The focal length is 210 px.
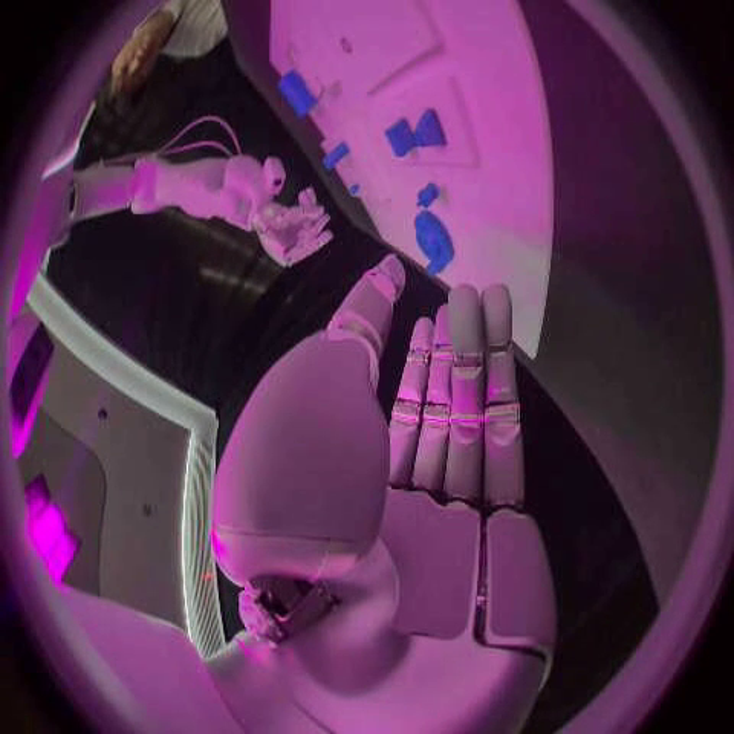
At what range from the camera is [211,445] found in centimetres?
152.8

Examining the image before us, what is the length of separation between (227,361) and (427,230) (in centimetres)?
182.3

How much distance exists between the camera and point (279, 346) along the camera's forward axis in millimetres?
1346

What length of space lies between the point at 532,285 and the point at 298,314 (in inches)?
53.79

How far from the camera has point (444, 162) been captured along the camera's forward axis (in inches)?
4.81

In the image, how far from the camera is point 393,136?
123 millimetres

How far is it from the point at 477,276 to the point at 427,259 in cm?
11.1

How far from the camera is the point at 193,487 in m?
1.199

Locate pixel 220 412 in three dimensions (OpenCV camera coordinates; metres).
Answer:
(-1.437, 0.350, 1.701)

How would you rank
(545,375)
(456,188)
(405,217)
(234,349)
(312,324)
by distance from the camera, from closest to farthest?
(456,188) → (545,375) → (405,217) → (312,324) → (234,349)

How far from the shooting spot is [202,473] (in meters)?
1.323

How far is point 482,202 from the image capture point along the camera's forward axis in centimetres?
12.4

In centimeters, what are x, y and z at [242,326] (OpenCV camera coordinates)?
(-96.5, -25.2, 140.4)

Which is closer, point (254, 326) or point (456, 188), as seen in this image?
point (456, 188)

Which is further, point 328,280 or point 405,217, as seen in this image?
point 328,280

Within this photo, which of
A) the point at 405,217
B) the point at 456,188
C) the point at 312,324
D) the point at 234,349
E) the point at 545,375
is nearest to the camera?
the point at 456,188

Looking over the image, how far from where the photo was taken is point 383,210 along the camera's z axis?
307 millimetres

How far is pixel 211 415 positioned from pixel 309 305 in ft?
4.707

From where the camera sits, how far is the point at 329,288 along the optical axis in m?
1.209

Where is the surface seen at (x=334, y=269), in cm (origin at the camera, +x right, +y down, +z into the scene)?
(-21.6, -49.6, 124.3)

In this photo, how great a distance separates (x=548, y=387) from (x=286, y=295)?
1.511 metres

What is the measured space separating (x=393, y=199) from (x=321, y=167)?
0.392 meters

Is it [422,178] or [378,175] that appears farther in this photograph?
[378,175]
